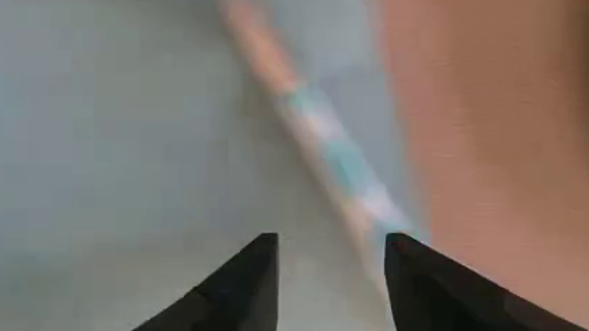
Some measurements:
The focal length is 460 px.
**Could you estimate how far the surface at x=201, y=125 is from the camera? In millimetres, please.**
approx. 113 mm

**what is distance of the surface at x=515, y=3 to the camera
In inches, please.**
approx. 4.7 in

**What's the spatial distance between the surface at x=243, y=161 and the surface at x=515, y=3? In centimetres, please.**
approx. 8.1 cm

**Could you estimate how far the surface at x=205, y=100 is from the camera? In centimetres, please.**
approx. 11.1 cm

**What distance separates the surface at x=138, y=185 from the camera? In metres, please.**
approx. 0.114 m

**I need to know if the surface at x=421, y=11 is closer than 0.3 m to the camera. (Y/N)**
Y

